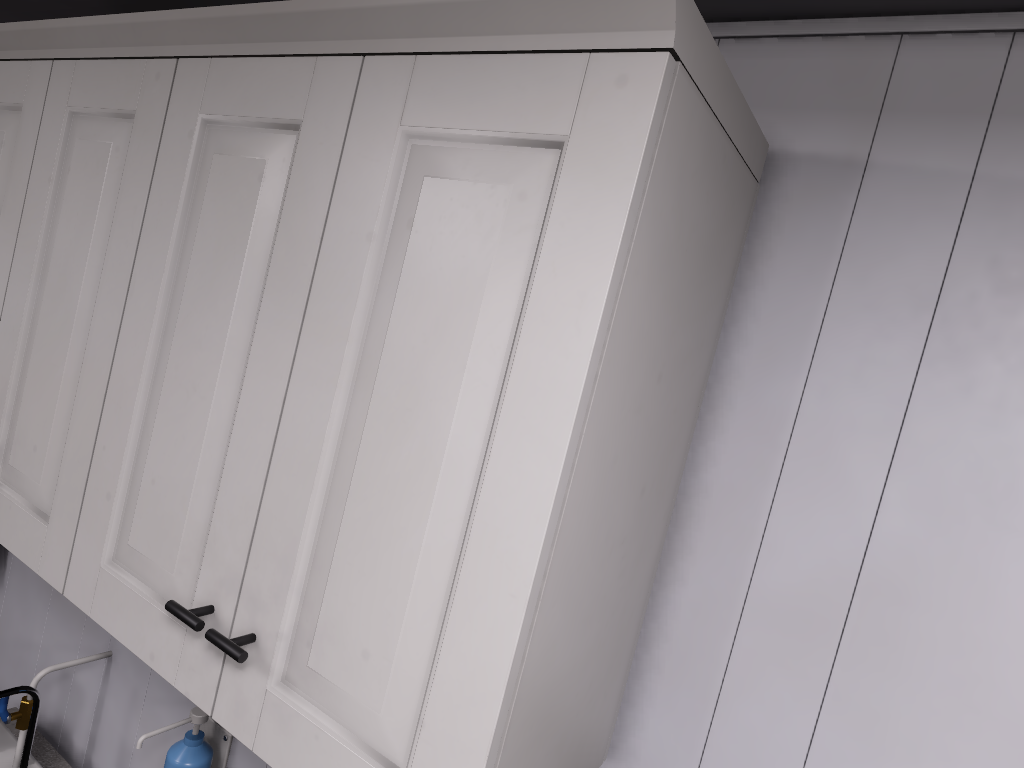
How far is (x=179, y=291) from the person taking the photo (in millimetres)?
840

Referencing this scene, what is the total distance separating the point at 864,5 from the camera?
0.739 metres

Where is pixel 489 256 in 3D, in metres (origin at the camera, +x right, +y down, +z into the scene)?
(-0.020, -0.112, 0.602)

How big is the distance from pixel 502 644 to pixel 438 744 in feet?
0.371

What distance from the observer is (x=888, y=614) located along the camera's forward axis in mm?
710

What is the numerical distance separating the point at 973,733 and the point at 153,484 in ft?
3.035

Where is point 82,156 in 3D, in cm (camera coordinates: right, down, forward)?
(-61.5, -32.6, 98.2)

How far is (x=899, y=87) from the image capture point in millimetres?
742

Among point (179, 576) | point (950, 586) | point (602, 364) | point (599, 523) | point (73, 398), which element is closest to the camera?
point (602, 364)

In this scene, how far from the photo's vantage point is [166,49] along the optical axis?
0.884 m

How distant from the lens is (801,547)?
75.7 centimetres

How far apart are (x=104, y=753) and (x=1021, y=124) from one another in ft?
6.003

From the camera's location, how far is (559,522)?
1.864ft

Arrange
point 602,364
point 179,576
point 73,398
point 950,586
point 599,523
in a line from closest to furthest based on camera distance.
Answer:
point 602,364, point 599,523, point 950,586, point 179,576, point 73,398

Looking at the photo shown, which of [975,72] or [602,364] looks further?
[975,72]

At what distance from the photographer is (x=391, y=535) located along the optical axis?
2.083 feet

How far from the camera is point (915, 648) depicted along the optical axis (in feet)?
2.280

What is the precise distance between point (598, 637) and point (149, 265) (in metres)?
0.707

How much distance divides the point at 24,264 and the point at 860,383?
1174mm

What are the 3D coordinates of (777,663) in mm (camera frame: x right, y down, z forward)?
(295, 310, 761)

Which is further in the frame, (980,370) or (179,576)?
(179,576)

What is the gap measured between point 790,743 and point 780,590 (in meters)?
0.163

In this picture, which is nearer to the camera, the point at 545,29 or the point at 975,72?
the point at 545,29
